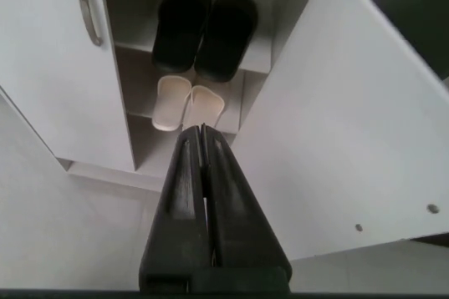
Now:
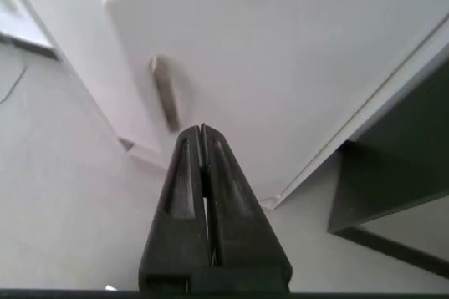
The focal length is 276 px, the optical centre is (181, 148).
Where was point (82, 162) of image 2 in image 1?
[17, 190]
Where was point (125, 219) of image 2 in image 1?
[75, 239]
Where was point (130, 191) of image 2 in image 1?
[76, 210]
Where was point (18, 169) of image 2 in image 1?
out of view
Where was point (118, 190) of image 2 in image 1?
[63, 211]
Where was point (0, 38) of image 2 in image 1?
out of view
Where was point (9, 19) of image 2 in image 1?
out of view
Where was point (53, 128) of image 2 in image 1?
out of view
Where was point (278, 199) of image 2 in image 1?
hidden
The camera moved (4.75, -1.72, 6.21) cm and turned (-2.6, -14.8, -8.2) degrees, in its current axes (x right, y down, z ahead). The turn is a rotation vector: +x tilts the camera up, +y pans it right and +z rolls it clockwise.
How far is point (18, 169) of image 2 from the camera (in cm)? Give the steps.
Match in image 1: out of view, so can't triangulate
Depth by eye ≈ 107.2 cm
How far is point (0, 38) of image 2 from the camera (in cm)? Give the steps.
Match in image 1: out of view, so can't triangulate
Depth by eye ≈ 133.8 cm
